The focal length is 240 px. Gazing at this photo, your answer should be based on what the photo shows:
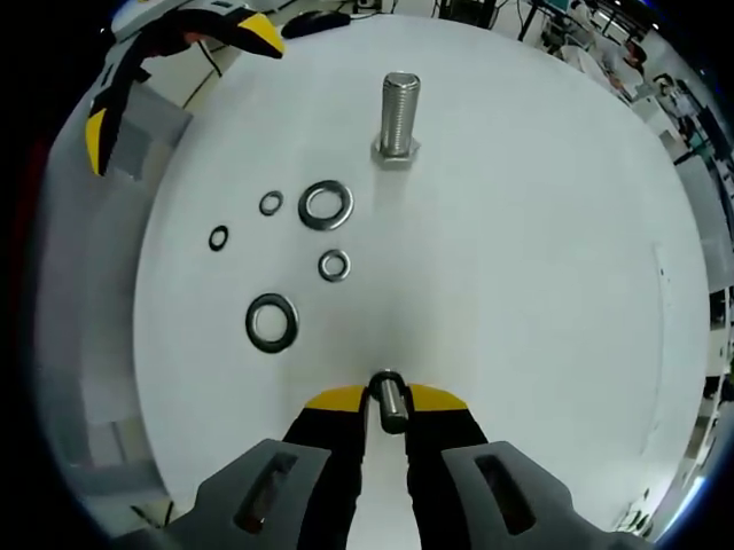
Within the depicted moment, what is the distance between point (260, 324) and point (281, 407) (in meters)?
0.052

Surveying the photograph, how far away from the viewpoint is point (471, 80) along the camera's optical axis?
0.183m

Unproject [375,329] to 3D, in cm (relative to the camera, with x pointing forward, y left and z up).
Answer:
(13.4, 0.0, -2.9)

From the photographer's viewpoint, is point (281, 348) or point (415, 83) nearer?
point (415, 83)

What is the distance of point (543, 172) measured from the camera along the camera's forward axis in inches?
6.22

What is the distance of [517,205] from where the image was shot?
0.150 meters

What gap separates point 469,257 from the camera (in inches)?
5.61

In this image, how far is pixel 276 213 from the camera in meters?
0.149

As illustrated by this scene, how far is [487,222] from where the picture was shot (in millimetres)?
147

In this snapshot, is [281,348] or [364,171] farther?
[364,171]

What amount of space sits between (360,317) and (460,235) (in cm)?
8.0

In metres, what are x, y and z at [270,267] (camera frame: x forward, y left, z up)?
(0.142, 0.066, 0.007)

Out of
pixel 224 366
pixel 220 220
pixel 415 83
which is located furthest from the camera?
pixel 220 220

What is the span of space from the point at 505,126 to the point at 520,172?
56 millimetres

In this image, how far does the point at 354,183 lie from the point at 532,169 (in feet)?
0.489

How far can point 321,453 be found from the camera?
55 millimetres

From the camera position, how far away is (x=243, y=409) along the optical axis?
0.123 m
